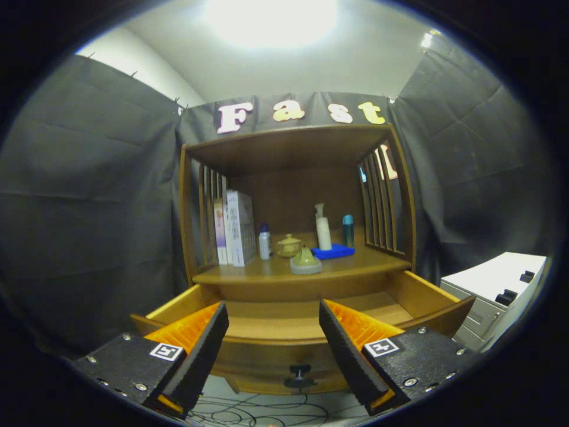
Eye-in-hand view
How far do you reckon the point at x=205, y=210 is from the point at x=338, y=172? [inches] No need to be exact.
21 in.
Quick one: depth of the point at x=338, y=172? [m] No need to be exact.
0.75 m.
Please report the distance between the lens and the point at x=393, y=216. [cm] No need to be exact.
47 cm.
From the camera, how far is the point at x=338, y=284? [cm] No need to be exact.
48 cm.
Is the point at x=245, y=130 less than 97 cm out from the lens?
No.
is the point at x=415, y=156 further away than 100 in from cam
No.
